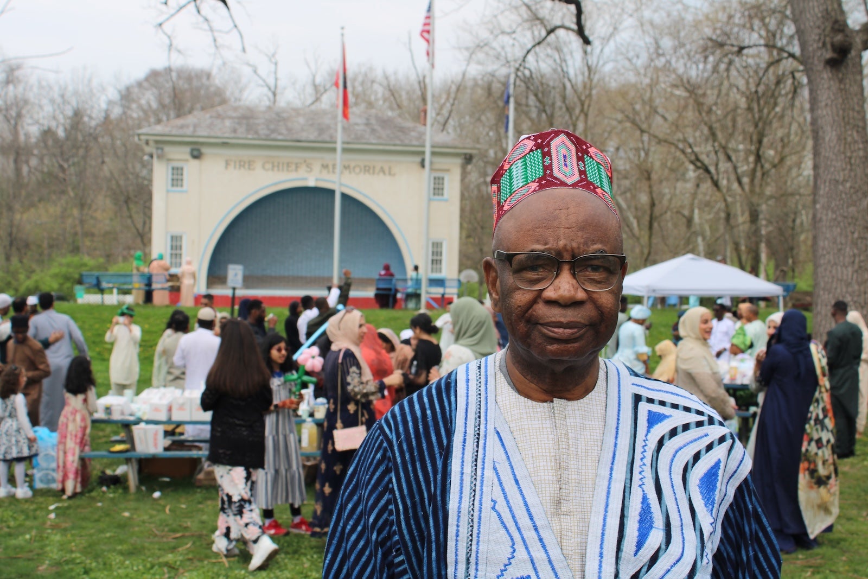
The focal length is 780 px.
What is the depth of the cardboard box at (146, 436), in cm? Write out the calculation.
Endpoints: (133, 438), (163, 438)
Physical size ≈ 30.9 cm
Size in the image = 163 - 133 = 30 px
Distance = focal length * physical size / size in the image = 780 * 30.9 / 30 = 803.4 cm
